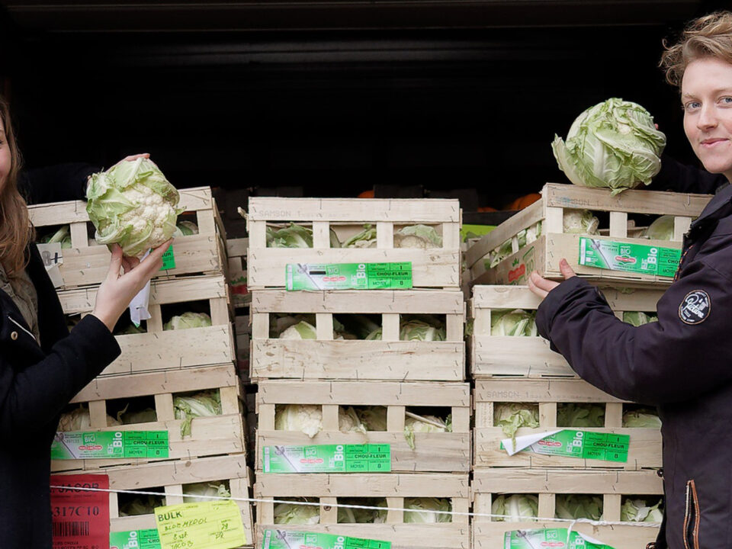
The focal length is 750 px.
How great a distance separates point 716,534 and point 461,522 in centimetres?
103

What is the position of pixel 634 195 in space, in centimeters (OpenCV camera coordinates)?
(100, -30, 280)

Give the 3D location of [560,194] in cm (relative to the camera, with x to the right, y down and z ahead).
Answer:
(72, -30, 276)

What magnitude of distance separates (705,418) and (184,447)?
1.79m

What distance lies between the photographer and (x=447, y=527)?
280cm

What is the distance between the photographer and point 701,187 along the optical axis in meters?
3.10

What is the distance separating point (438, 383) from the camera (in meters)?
2.79

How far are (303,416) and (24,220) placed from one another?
1.20 metres

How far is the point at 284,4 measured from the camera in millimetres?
3959

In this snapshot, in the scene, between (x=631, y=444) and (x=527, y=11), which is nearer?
(x=631, y=444)

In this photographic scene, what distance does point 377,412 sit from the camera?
2.94 meters

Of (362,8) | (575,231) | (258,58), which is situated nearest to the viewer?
(575,231)

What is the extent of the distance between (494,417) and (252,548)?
1.03 m

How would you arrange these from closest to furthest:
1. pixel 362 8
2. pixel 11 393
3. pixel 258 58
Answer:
pixel 11 393 → pixel 362 8 → pixel 258 58

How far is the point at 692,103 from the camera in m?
2.32

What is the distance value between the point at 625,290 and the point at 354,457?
1.20 metres

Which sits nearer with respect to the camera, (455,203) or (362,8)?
(455,203)

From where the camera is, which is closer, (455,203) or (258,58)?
(455,203)

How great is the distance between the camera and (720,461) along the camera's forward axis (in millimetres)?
2018

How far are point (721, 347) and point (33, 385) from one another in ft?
6.52

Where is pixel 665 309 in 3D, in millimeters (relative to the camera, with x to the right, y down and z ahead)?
(848, 98, 2117)

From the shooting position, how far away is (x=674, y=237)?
111 inches

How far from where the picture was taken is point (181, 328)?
288 cm
